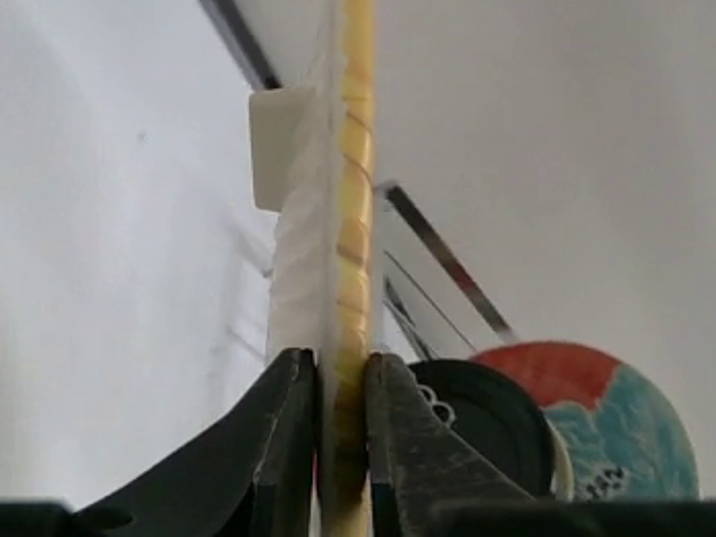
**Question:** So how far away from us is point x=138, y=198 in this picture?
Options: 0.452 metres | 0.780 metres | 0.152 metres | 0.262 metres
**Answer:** 0.452 metres

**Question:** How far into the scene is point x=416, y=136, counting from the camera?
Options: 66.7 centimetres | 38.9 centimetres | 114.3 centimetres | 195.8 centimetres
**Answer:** 66.7 centimetres

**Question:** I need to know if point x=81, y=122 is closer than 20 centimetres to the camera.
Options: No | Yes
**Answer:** No

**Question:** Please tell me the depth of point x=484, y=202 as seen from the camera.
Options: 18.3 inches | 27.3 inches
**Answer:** 27.3 inches

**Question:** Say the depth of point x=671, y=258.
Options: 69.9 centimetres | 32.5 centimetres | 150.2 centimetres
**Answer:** 69.9 centimetres

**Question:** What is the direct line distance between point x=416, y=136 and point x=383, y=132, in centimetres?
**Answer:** 2.7 centimetres

